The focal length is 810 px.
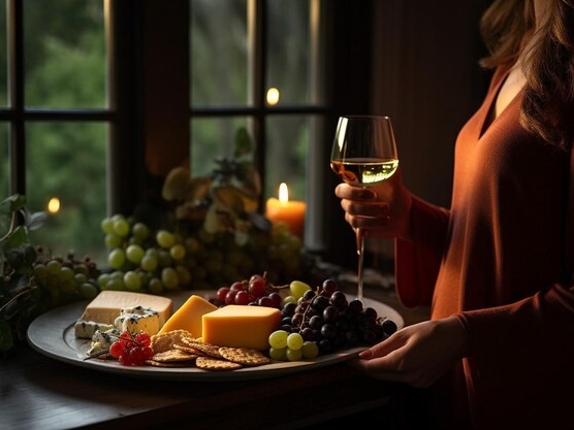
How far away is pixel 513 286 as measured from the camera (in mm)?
1378

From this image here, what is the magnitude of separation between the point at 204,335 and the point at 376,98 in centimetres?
116

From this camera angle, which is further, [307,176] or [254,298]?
[307,176]

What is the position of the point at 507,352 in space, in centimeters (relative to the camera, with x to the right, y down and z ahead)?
(34, 21, 124)

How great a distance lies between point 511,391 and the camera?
4.40ft

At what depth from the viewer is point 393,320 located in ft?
4.67

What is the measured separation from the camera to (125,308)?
4.51 ft

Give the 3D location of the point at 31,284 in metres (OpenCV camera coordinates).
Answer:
(-0.45, 0.12, 1.42)

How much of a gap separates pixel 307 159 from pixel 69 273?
0.92 metres

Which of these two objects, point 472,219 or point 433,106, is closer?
point 472,219

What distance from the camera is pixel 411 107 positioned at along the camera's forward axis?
7.11ft

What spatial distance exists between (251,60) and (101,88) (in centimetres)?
314

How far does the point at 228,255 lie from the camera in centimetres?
179

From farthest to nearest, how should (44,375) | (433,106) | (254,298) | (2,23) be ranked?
(433,106) > (2,23) > (254,298) > (44,375)

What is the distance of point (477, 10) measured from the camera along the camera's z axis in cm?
211

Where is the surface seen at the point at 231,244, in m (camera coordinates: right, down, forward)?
(-0.12, 0.07, 1.81)

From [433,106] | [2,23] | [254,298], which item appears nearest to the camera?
[254,298]

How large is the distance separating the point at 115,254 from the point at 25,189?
25 cm

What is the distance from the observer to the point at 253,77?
2.09m

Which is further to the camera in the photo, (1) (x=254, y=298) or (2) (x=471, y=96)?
(2) (x=471, y=96)

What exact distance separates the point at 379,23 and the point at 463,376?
1092 mm

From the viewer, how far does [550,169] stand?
132cm

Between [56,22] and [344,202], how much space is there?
13.0 ft
